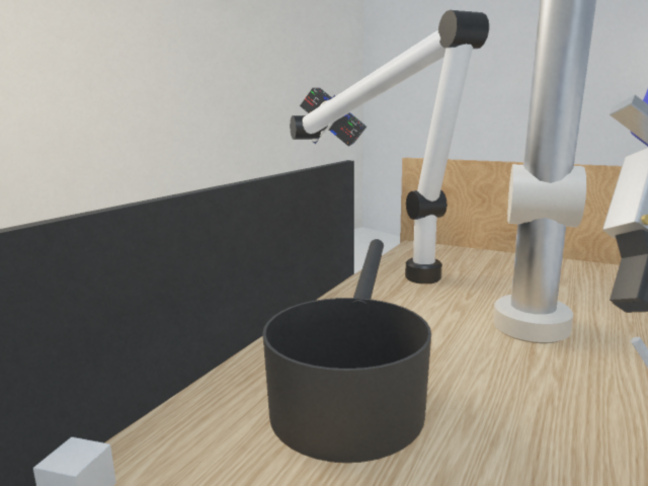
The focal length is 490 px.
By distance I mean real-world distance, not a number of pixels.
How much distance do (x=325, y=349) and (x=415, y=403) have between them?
15.8 cm

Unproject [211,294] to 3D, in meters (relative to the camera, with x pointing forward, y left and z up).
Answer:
(0.821, 0.186, -0.085)

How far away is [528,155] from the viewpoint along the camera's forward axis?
2.082 feet

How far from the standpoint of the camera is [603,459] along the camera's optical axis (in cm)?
44.0

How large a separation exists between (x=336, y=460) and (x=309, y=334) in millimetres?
162

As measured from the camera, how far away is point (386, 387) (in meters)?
0.43

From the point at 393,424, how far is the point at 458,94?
0.54 meters

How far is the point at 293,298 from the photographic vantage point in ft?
3.46

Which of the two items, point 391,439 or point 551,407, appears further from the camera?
point 551,407

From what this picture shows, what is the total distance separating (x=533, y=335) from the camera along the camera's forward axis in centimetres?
65.8

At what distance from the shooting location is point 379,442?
1.456 feet

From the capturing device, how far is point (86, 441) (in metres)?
0.42

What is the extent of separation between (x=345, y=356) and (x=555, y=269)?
312mm

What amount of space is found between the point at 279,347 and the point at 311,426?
0.389 feet

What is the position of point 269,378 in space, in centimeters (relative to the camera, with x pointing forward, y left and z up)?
(47.5, 5.2, -13.0)

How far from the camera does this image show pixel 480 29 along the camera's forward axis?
718 millimetres

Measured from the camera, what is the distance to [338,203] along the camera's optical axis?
1195 millimetres

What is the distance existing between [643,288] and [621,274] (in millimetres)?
14

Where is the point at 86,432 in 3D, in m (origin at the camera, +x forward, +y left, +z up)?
(0.640, 0.302, -0.242)
